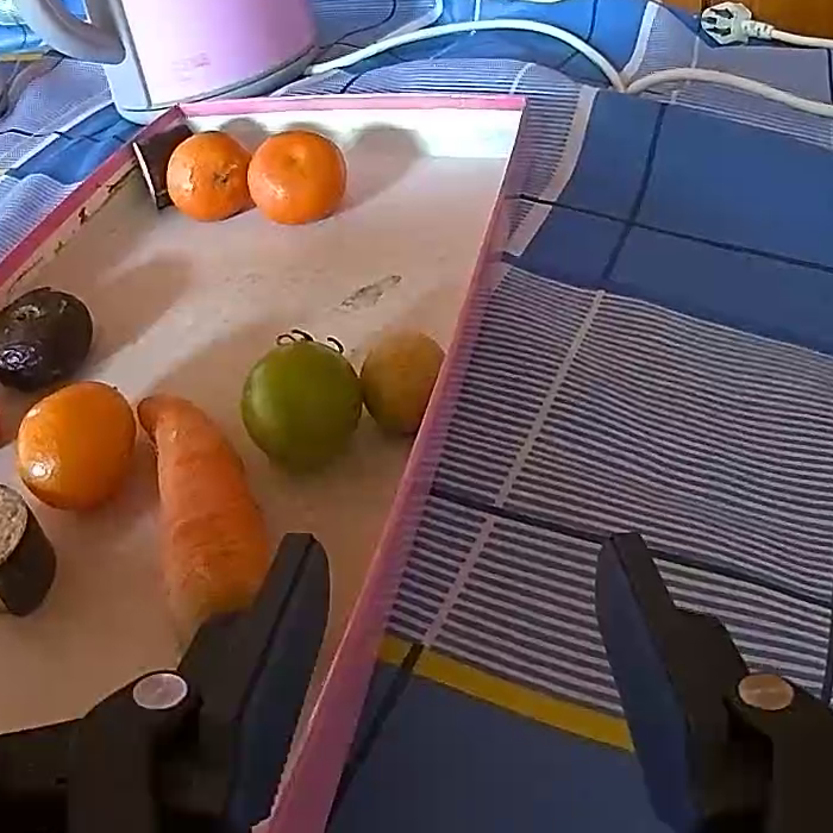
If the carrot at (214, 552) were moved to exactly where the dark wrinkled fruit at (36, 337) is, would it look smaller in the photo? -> yes
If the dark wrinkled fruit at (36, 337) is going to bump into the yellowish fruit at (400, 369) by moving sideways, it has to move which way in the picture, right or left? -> right
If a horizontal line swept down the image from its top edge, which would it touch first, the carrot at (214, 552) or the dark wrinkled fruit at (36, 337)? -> the dark wrinkled fruit
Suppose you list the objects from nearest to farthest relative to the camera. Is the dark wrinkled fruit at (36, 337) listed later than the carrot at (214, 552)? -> yes
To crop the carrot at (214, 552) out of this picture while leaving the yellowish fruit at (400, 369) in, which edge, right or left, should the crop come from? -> left
